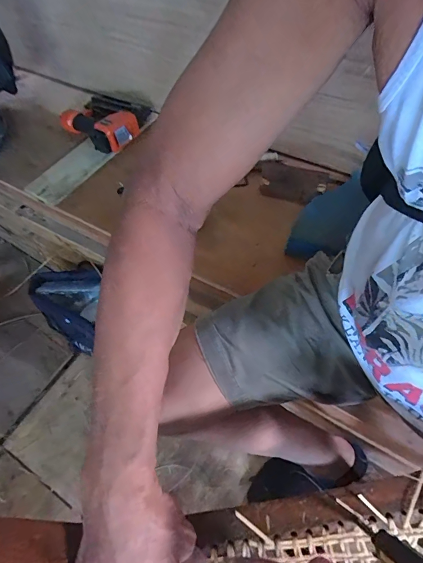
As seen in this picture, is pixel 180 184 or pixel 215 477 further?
pixel 215 477

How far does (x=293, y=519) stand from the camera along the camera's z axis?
13.38 inches

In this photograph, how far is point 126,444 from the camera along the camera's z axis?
255 mm

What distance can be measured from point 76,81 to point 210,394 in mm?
965

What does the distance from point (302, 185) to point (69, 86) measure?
766 millimetres

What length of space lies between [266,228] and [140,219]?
42.2 centimetres

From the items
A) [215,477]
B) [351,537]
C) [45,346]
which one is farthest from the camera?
[45,346]

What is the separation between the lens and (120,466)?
0.251m

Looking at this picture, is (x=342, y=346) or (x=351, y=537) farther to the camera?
(x=342, y=346)

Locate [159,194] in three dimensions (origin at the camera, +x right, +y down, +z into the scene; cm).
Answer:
(-4.1, -6.8, 28.3)

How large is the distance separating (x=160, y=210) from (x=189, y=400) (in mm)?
274

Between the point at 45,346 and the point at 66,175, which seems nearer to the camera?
the point at 66,175

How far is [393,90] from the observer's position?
19.8cm

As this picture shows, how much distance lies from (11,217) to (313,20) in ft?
2.939

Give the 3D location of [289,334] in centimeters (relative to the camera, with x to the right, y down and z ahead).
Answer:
(10.0, 6.8, 46.2)

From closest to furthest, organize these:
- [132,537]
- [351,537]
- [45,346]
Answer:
[132,537], [351,537], [45,346]

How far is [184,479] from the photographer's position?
740 millimetres

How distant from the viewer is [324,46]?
0.206m

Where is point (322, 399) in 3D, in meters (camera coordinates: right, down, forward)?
(0.149, 0.160, 0.489)

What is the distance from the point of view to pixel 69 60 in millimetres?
961

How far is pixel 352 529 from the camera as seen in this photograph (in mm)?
334

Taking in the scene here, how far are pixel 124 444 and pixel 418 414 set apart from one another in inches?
12.47

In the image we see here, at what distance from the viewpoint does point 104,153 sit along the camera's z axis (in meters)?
0.798
